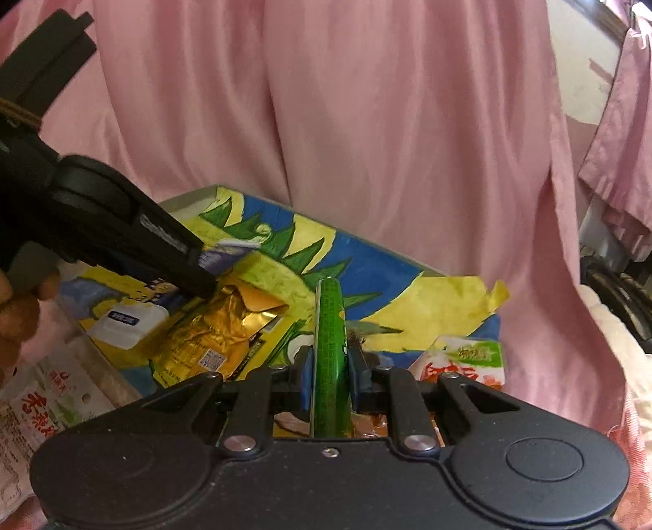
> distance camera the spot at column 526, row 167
I'd say 25.4 cm.
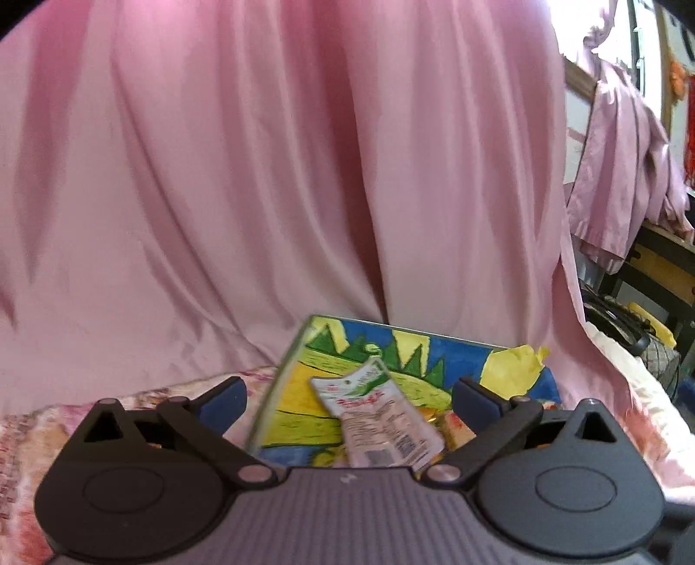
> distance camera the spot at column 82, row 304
I'd say 33.7 cm.
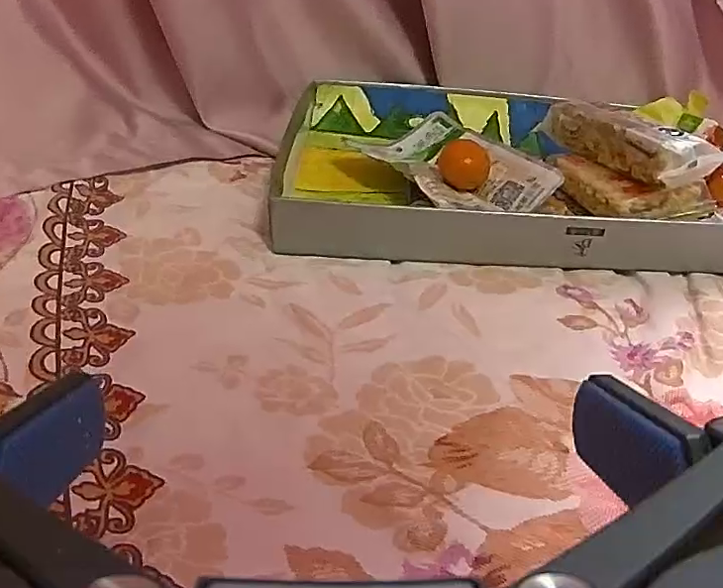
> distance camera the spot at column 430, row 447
I'd say 29.7 cm.
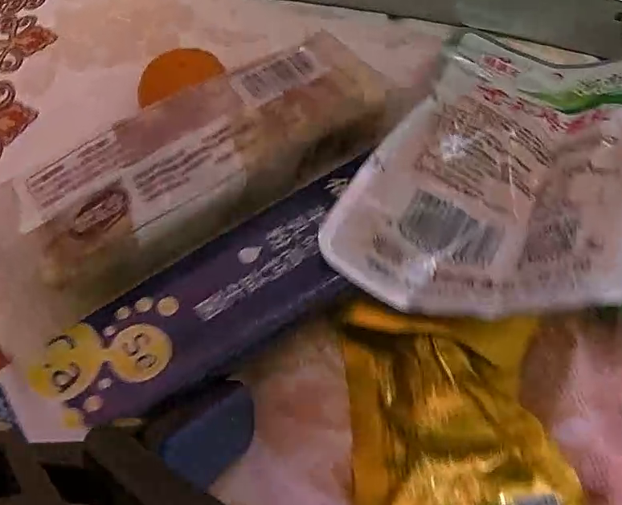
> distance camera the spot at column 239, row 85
I'd say 17.8 cm.
